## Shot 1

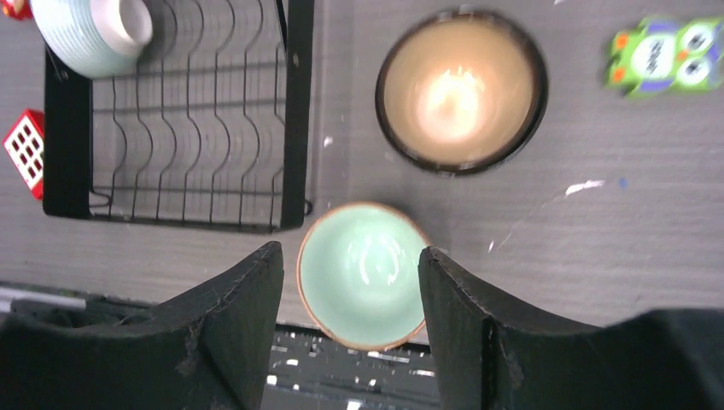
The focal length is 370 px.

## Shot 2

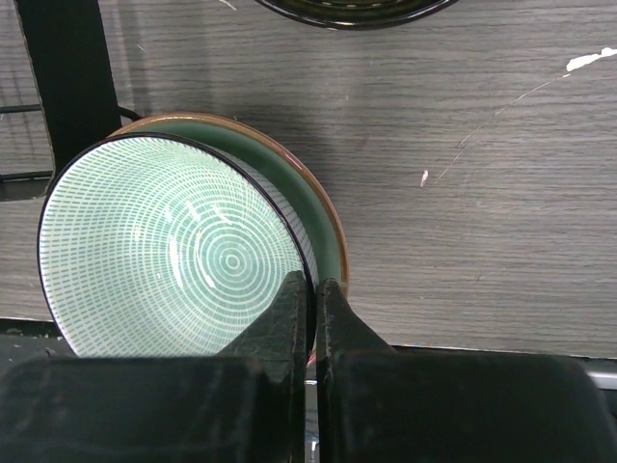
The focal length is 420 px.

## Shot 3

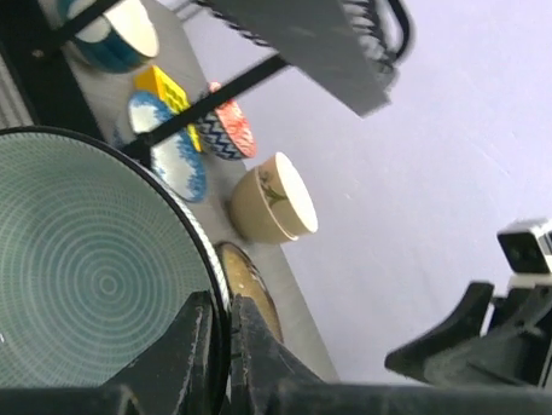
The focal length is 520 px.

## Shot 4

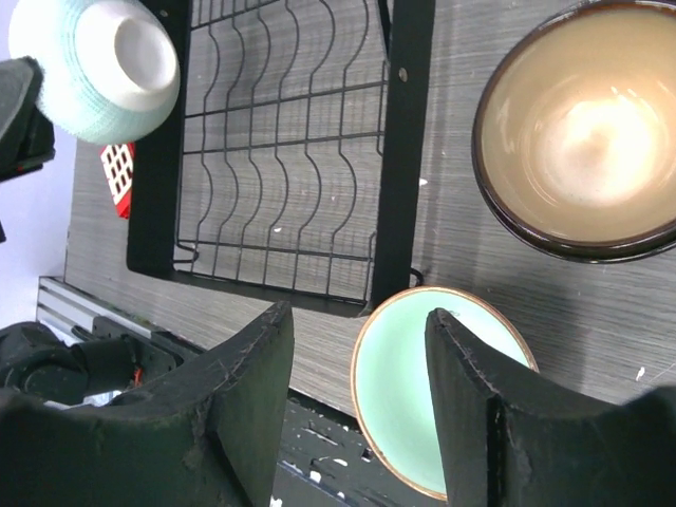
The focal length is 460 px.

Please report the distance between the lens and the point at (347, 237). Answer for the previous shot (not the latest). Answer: 853mm
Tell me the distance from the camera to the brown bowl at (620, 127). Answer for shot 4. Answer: 230mm
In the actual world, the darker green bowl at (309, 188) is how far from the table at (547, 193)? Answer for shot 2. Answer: 125mm
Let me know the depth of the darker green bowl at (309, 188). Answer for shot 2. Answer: 149mm
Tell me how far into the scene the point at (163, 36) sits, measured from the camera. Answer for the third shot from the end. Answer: 204mm
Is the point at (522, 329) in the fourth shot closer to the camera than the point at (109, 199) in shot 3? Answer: no
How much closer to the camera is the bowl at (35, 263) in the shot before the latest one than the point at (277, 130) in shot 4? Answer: 247mm
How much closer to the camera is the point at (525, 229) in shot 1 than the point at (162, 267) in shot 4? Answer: 158mm
